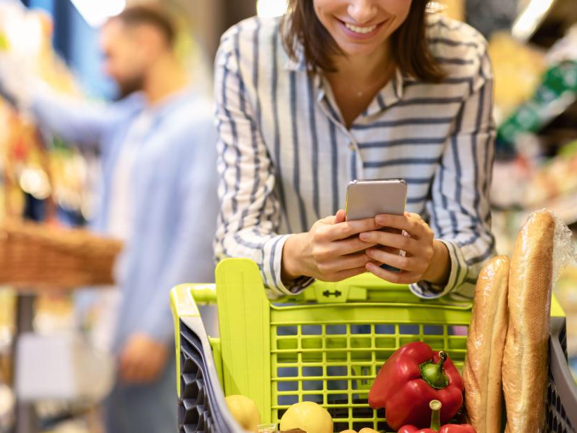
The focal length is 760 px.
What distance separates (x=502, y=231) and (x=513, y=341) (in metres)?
3.72

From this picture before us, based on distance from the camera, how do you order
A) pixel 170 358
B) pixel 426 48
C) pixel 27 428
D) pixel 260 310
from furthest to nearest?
pixel 170 358, pixel 27 428, pixel 426 48, pixel 260 310

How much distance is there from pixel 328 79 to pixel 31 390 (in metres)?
1.76

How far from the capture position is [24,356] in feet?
8.81

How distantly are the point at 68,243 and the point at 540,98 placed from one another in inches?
105

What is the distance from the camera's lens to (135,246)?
404 centimetres

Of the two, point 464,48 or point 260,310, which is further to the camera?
point 464,48

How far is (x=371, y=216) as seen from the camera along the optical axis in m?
1.08

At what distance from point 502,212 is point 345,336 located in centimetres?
375

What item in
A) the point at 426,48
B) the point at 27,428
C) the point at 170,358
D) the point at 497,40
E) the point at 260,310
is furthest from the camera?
the point at 497,40

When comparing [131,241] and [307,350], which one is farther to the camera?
[131,241]

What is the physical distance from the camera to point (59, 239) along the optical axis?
2502mm

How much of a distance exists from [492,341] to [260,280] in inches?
14.4

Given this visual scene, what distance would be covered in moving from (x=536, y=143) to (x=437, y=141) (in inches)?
142

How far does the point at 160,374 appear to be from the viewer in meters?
3.60

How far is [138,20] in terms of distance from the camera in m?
4.56

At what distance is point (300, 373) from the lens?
1182mm

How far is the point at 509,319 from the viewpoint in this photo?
1108 mm

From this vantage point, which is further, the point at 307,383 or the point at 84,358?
the point at 84,358

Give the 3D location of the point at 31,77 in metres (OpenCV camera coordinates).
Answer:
(-1.40, -0.76, 4.14)

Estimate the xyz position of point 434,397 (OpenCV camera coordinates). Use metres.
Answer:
(0.22, 0.27, 1.13)

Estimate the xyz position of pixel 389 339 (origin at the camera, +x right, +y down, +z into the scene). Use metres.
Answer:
(0.17, 0.21, 1.30)

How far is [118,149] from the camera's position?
4371 millimetres
